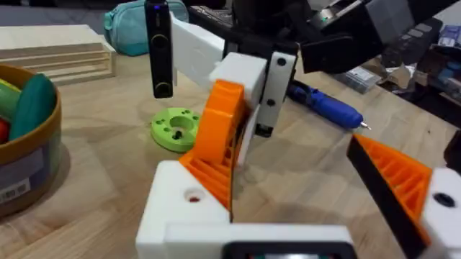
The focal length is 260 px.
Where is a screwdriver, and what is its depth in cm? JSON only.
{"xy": [335, 111], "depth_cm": 55.7}
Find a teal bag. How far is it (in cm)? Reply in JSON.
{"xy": [125, 34], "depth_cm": 53.4}
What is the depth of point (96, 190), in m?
0.300
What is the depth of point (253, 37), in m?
0.222
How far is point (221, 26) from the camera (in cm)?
70.3
